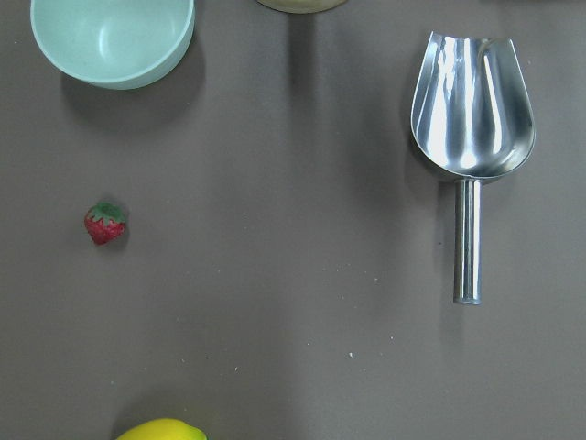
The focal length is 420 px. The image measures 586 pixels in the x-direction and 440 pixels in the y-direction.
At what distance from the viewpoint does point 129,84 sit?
346mm

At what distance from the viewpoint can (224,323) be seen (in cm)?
36.2

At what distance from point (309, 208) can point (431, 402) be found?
7.46 inches

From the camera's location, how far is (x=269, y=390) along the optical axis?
0.354 meters

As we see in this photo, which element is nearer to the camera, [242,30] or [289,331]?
[289,331]

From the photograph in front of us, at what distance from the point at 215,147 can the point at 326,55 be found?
0.131 m

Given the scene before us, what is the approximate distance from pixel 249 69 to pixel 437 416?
340mm

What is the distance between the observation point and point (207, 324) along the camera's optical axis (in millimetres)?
362

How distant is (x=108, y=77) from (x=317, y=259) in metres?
0.244

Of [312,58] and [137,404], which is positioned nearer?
[137,404]

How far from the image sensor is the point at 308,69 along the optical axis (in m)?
0.385

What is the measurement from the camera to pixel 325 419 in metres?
0.349

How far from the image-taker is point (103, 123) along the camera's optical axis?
15.28 inches

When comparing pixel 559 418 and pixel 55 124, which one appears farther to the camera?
pixel 55 124

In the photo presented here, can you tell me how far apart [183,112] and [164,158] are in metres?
0.046

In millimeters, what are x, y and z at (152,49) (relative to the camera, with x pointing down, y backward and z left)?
(-154, -386, 129)

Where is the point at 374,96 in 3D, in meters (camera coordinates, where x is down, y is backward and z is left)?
(-0.109, -0.379, -0.072)

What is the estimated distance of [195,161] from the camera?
380mm

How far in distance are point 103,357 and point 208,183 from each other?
174 millimetres

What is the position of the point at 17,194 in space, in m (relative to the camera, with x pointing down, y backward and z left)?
(-0.022, -0.384, 0.251)

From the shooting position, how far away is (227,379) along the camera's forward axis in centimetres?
35.6
